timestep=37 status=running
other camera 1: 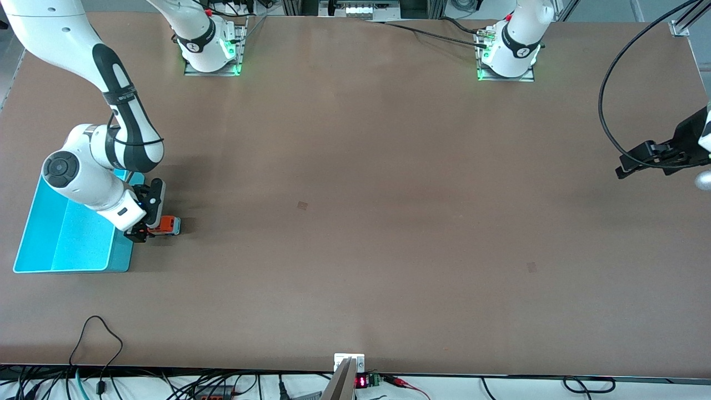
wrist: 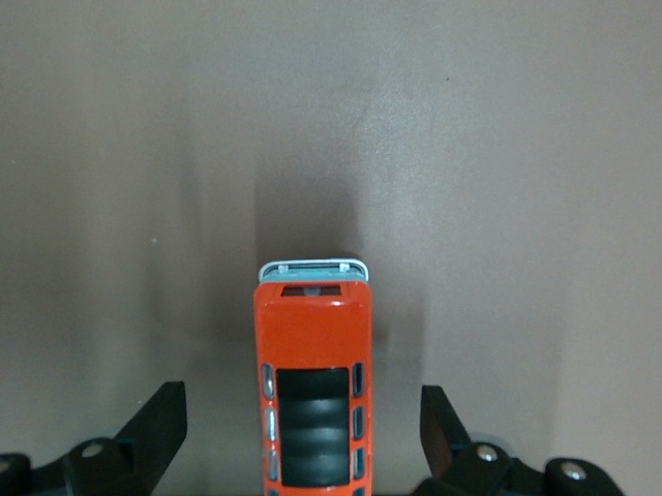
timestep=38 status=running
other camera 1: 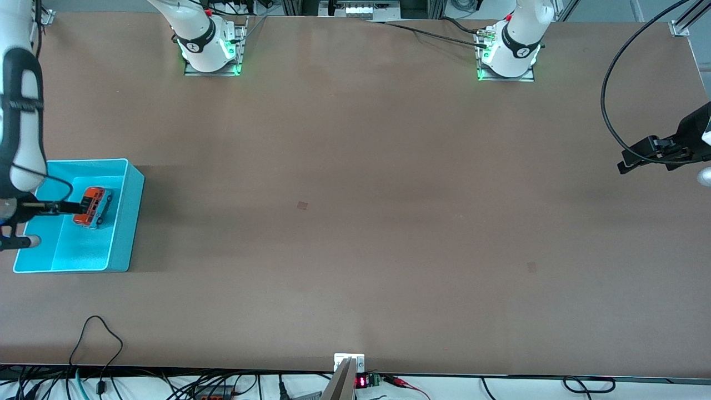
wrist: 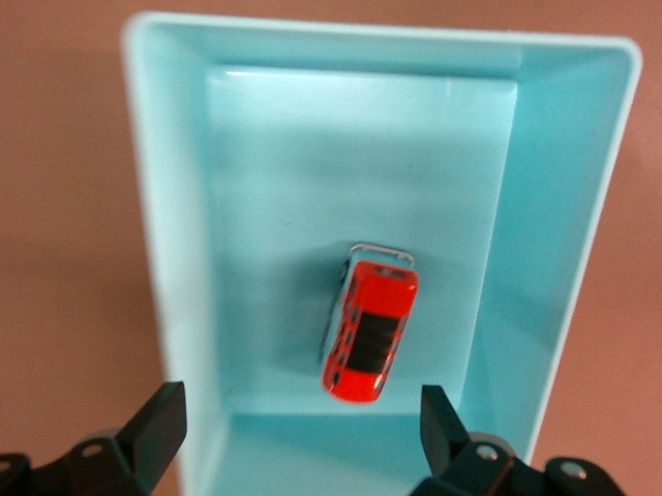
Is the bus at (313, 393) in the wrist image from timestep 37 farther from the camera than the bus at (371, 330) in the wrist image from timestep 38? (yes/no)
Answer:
No.
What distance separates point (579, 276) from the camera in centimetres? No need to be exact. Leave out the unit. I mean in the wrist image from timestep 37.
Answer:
20
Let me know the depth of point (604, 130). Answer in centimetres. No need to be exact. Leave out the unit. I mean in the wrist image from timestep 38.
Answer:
21
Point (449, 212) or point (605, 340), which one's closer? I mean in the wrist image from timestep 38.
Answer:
point (449, 212)
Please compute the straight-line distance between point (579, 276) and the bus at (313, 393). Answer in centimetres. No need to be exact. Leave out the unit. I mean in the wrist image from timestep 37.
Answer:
15
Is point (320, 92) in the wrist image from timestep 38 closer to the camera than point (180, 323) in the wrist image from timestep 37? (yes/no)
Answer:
No.
